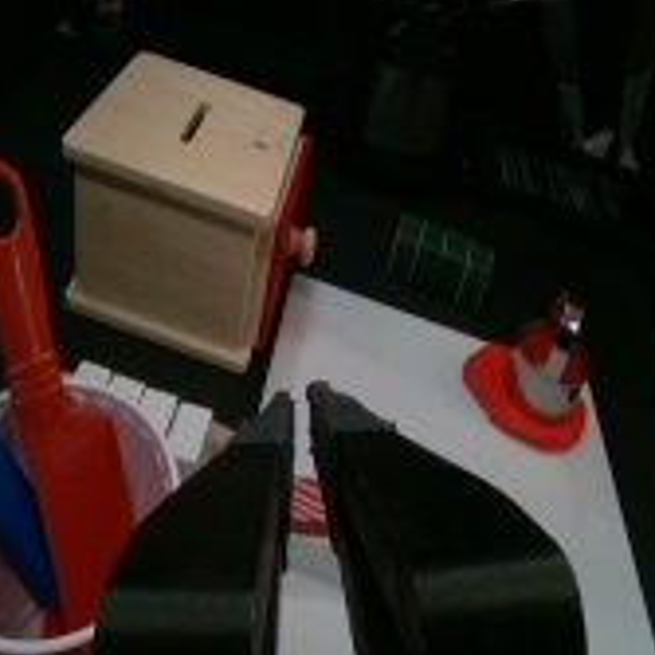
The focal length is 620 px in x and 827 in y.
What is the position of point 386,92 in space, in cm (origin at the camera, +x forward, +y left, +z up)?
(68.3, -6.4, 19.5)

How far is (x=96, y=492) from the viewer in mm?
284

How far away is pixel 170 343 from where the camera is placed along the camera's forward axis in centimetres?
50.0

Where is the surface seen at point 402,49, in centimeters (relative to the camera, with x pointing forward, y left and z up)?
(66.6, -7.9, 22.5)

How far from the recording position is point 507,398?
527 millimetres

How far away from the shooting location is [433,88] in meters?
0.68

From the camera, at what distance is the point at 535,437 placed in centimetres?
51.4

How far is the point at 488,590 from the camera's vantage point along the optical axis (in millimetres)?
74

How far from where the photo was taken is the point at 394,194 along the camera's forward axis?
71.4 cm

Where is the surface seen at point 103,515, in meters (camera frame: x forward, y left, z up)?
(0.287, 0.107, -0.068)

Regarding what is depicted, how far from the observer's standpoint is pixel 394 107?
686mm

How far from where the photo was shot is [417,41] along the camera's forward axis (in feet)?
2.17
